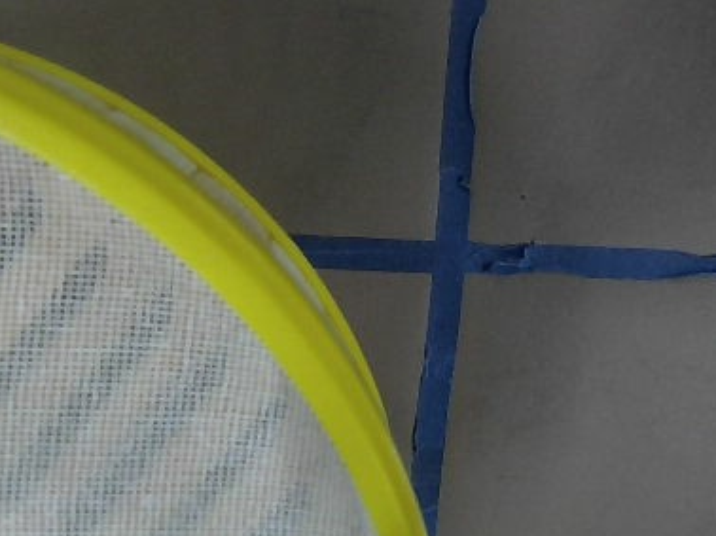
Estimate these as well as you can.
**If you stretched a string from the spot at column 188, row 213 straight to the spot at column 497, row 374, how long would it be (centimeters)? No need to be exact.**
I'd say 18 cm.

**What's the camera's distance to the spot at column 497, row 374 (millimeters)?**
Somewhere near 276 mm.

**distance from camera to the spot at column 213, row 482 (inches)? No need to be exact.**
It's roughly 6 in from the lens.

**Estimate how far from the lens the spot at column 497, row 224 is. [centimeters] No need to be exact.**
Its depth is about 27 cm.

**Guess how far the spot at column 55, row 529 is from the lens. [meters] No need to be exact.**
Roughly 0.16 m.

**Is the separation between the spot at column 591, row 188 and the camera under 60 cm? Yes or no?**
yes

